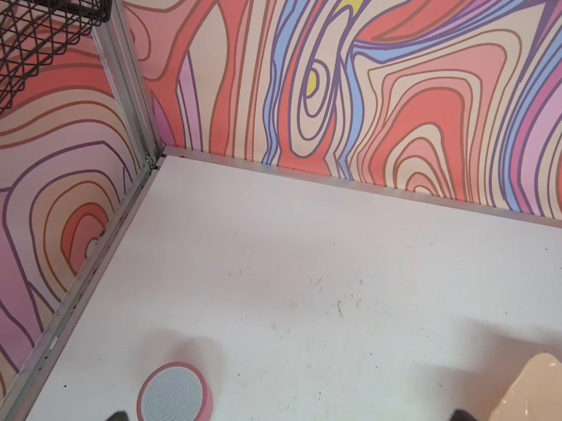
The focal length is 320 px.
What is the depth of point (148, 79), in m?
0.484
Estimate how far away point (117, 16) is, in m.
0.409
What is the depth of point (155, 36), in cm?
43.5
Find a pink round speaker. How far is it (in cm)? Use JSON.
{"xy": [175, 405], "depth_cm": 28.1}
